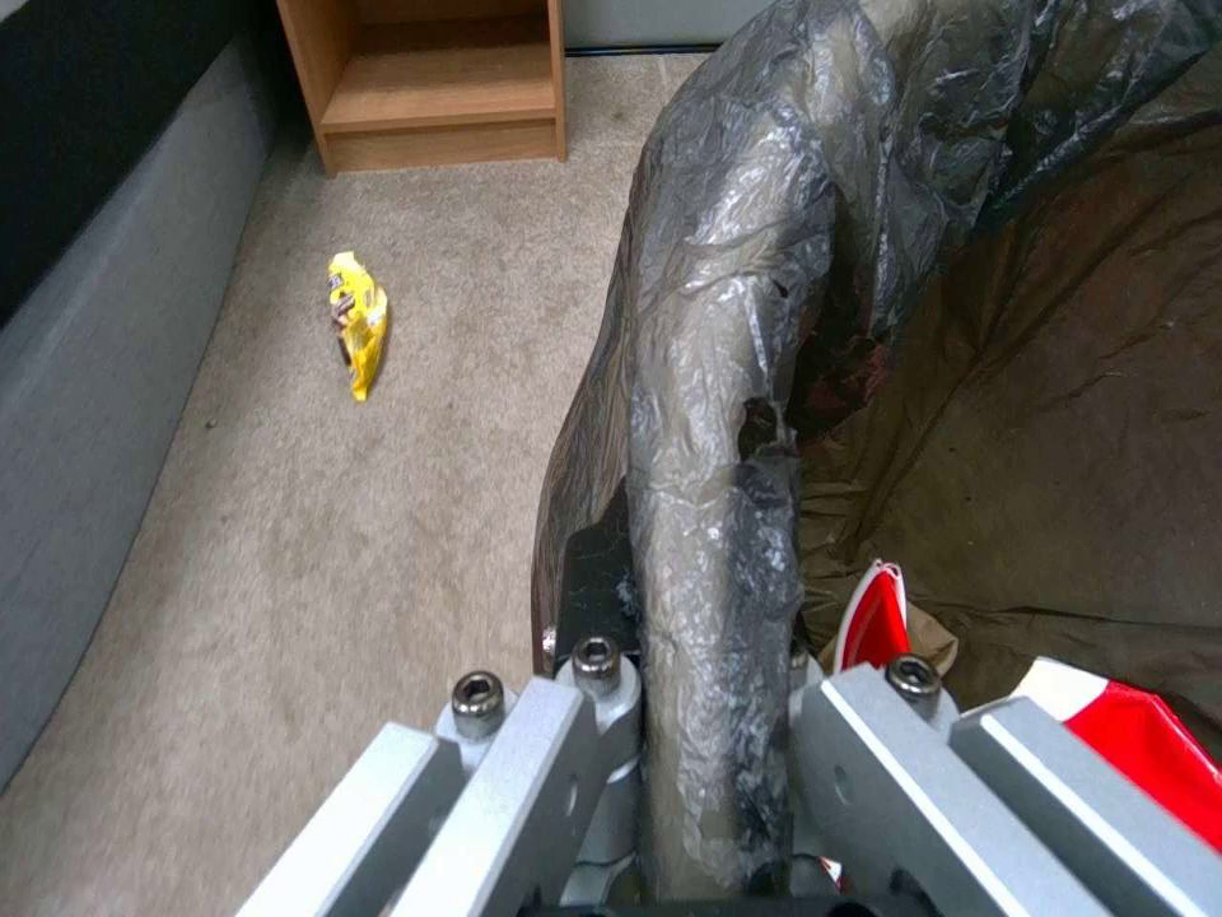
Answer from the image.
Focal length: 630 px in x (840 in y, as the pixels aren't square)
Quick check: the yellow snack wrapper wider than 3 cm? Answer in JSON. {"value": true}
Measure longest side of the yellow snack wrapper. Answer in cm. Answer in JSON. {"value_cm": 18}
